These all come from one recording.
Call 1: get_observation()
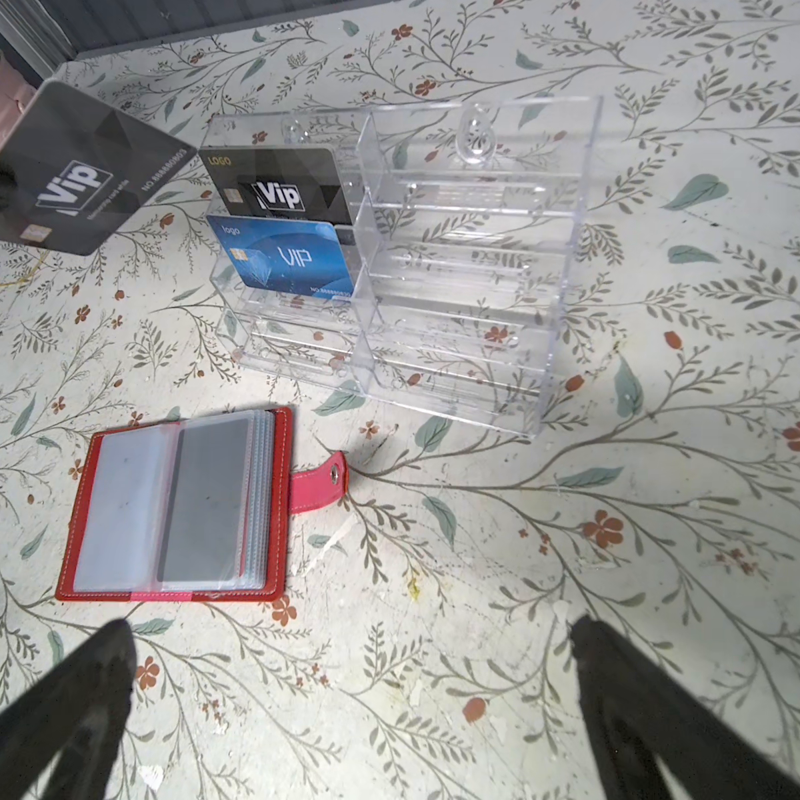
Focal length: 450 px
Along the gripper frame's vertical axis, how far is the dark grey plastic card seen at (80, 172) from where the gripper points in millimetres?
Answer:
up by 82 mm
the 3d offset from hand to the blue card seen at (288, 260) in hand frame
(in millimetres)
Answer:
left by 45 mm, up by 36 mm, forward by 203 mm
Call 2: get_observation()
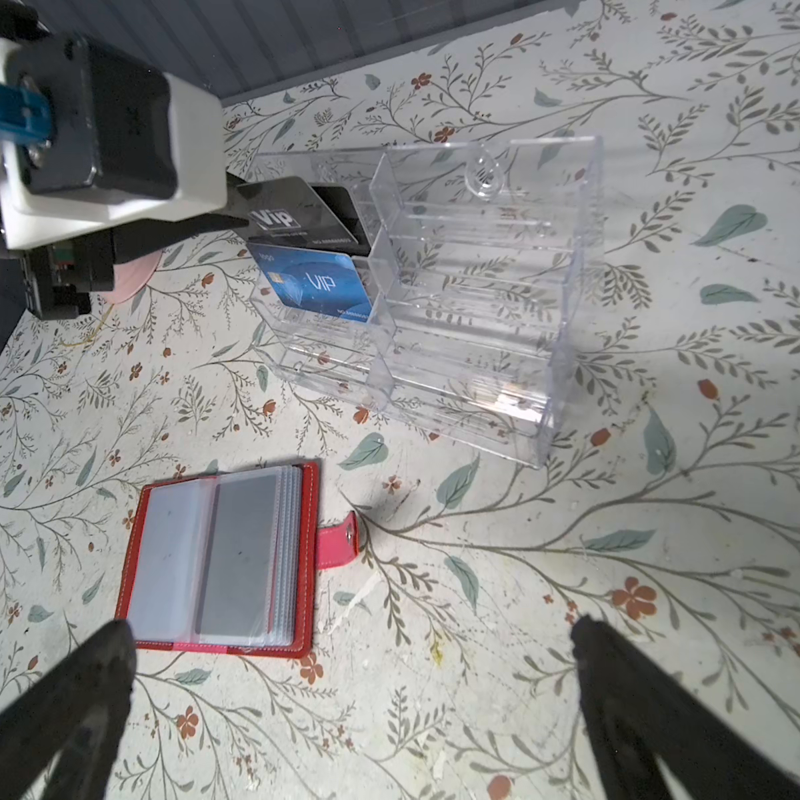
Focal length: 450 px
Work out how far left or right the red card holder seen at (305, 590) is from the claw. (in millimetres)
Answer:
left by 34 mm
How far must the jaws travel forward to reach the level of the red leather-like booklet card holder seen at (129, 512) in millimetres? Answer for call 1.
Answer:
156 mm
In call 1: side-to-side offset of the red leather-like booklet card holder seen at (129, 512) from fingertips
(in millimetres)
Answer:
left by 147 mm
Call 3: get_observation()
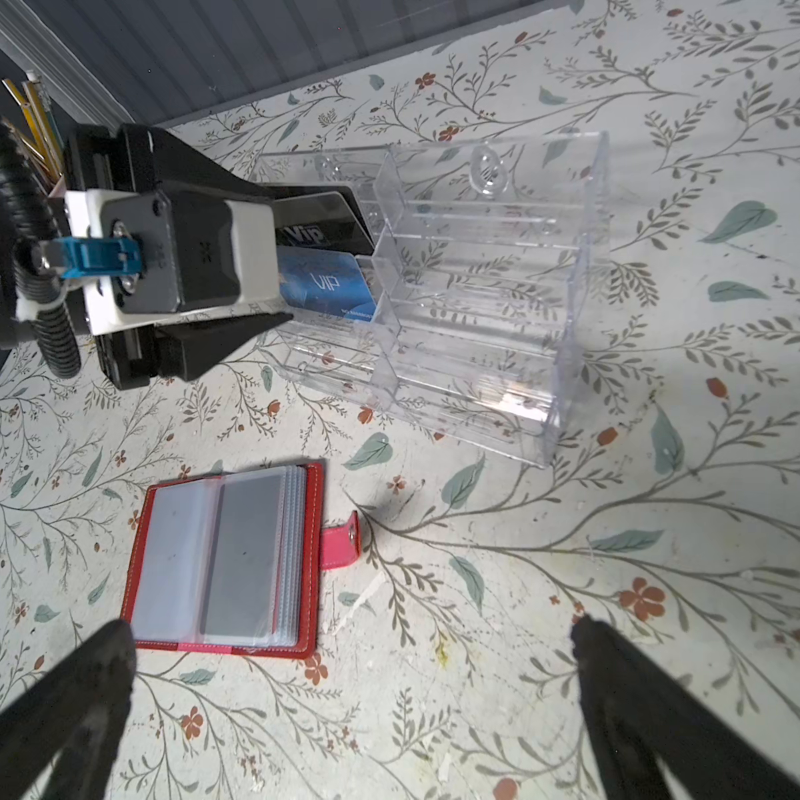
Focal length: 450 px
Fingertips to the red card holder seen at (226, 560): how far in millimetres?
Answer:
207 mm
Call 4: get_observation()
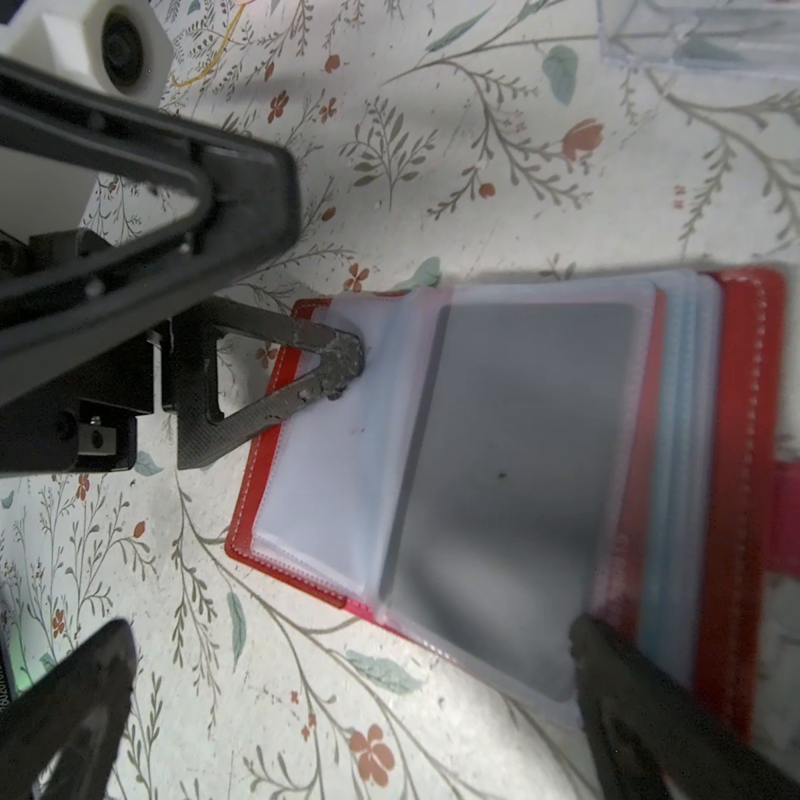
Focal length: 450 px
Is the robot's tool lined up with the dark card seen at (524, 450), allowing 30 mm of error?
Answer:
no
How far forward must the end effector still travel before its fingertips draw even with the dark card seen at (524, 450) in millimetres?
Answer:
39 mm
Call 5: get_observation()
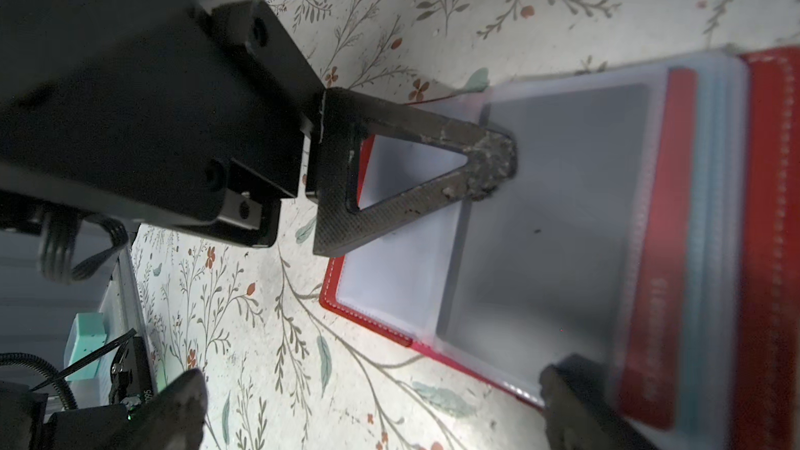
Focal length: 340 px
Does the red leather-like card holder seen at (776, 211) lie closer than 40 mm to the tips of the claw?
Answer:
no
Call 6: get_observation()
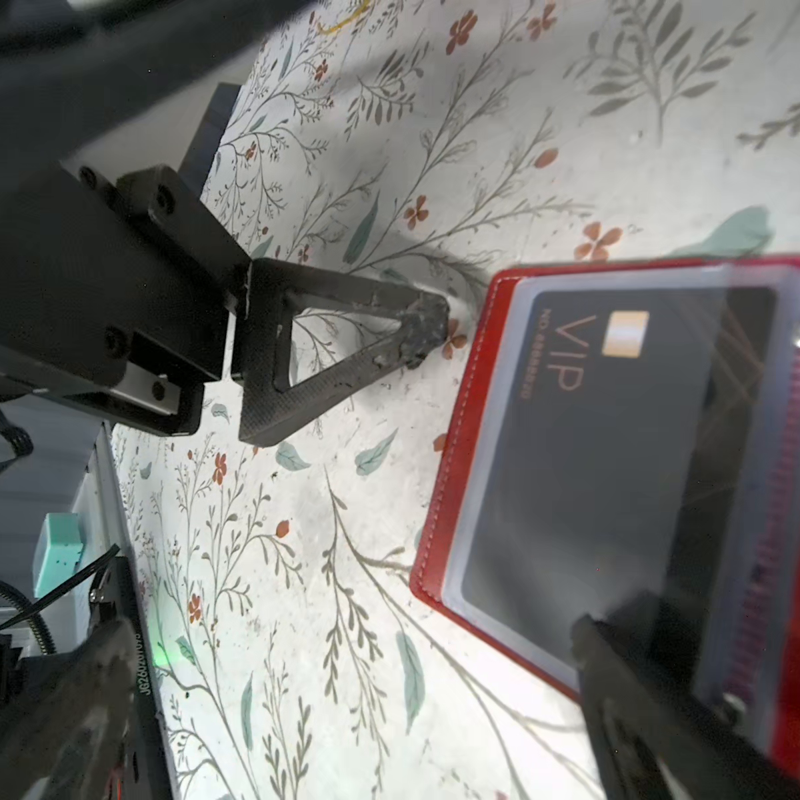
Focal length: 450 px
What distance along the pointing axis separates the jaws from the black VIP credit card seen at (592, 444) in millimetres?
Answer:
28 mm
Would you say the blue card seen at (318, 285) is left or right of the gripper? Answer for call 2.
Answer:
left
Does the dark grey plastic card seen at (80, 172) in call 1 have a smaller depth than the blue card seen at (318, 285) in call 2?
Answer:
yes
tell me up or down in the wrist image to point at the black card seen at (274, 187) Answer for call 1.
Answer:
up
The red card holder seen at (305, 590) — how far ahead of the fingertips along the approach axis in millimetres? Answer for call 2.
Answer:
119 mm
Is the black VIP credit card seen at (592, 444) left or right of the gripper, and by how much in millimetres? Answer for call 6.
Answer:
right by 54 mm
